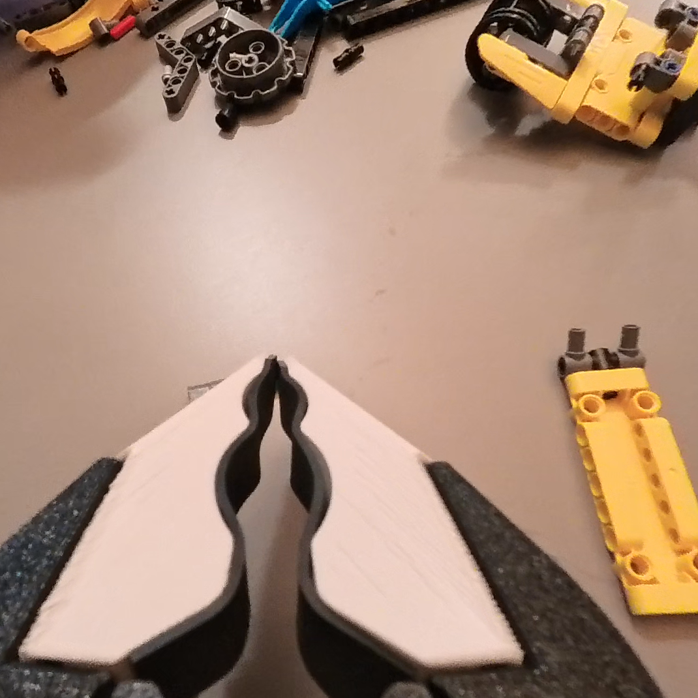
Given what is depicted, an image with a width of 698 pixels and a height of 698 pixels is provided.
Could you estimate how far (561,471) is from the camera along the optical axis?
17.0cm

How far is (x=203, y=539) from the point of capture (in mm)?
74

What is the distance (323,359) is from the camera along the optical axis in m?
0.19

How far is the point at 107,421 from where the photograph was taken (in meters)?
0.17

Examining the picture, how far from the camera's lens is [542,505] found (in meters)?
0.16

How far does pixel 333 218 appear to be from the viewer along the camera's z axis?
22.3 cm

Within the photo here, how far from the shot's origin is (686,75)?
22.2 centimetres

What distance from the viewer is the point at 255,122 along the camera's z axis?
9.94 inches
